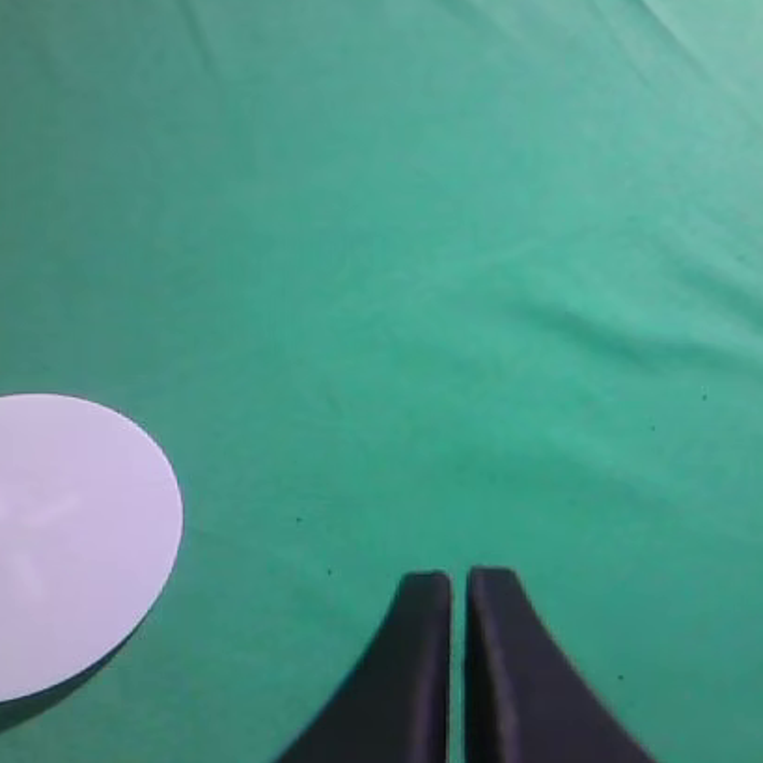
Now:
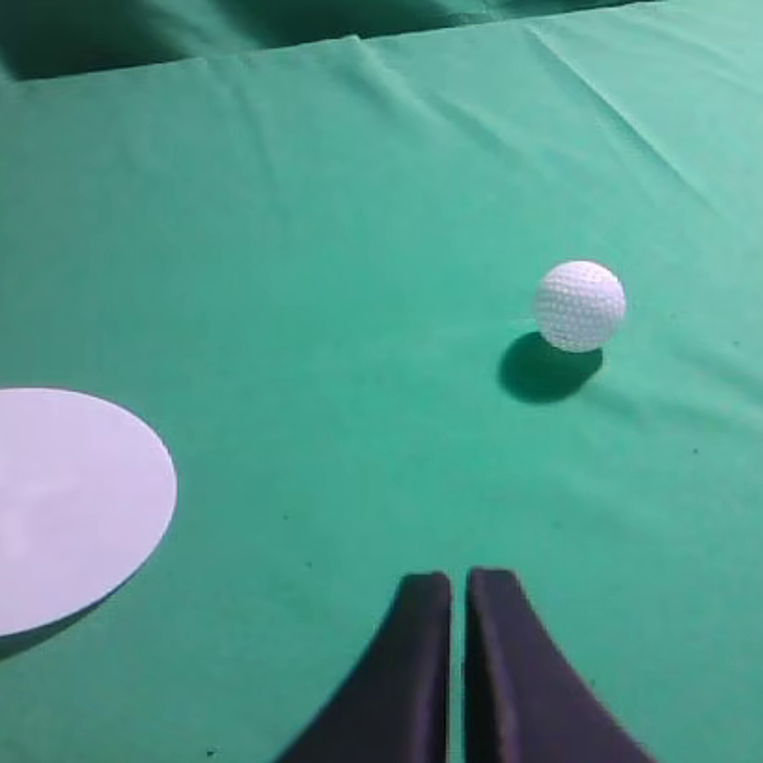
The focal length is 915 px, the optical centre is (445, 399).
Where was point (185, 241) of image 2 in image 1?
[136, 179]
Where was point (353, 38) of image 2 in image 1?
out of view
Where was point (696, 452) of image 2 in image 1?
[704, 399]
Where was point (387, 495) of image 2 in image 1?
[395, 483]
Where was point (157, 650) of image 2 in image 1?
[193, 683]
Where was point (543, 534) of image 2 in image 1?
[556, 513]
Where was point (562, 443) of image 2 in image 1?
[566, 401]
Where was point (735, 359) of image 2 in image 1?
[739, 278]
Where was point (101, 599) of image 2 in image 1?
[127, 637]
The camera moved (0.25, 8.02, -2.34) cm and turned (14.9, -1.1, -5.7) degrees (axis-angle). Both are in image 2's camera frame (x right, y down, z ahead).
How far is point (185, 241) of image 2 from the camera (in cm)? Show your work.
In image 1: (136, 179)
Lens distortion: small
Corrected for the turn = (136, 179) rotated by (-14.9, 1.1, 5.7) degrees = (176, 394)
Disparity in y = 394 - 241 = 153 px
Pixels from centre = 394 - 399 = -5 px
Depth = (focal length · move down - pixels from centre · move ahead) / disparity = (915 · 8.02 - (-5) · (-2.34)) / 153 = (7338.3 - 11.7) / 153 = 7326.6 / 153 = 47.9 cm
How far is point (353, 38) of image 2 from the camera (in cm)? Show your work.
In image 1: out of view, so can't triangulate
Depth by eye ≈ 68.2 cm
